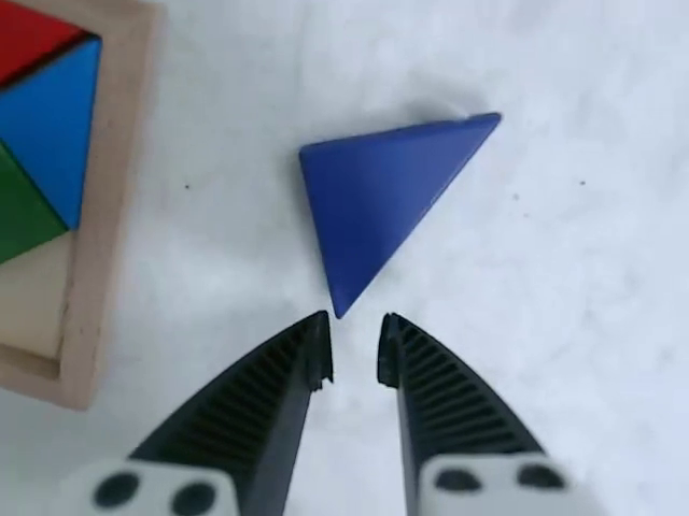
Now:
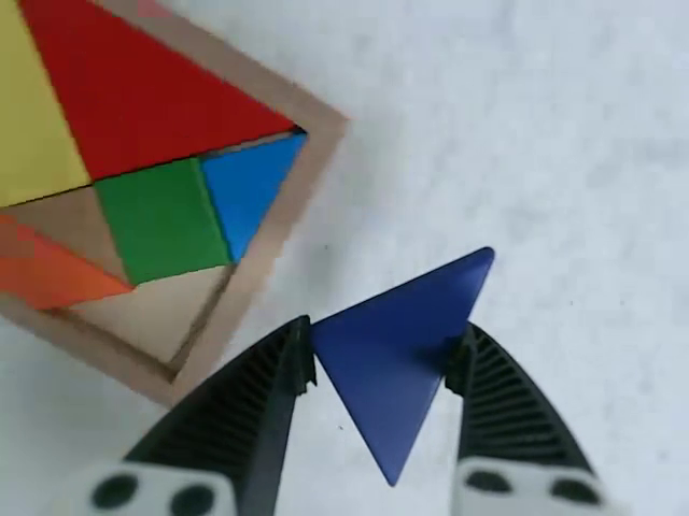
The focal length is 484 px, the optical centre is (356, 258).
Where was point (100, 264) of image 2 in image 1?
out of view
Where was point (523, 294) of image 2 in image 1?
[451, 202]
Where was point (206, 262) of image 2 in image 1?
[40, 236]
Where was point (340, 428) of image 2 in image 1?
hidden
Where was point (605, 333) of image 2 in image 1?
[566, 234]
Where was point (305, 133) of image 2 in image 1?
[98, 39]
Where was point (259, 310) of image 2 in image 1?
[135, 278]
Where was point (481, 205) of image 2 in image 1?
[370, 95]
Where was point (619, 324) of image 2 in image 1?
[582, 219]
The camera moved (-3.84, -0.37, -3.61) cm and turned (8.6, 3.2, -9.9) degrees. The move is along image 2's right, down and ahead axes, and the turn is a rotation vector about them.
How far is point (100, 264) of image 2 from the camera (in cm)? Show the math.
Match in image 1: out of view, so can't triangulate
Depth ≈ 15.8 cm
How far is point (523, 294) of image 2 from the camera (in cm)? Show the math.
Match in image 1: (451, 202)
Lens distortion: small
With the camera's turn undone = (451, 202) rotated by (-8.6, -3.2, 9.9) degrees = (425, 289)
Shift in x = 425 - 523 = -98 px
Pixels from centre = 425 - 356 = 69 px
Depth = (focal length * move right - pixels from centre * move ahead) / shift = (484 * (-3.84) - 69 * (-3.61)) / (-98) = (-1858.56 - (-249.09)) / (-98) = -1609.47 / (-98) = 16.4 cm
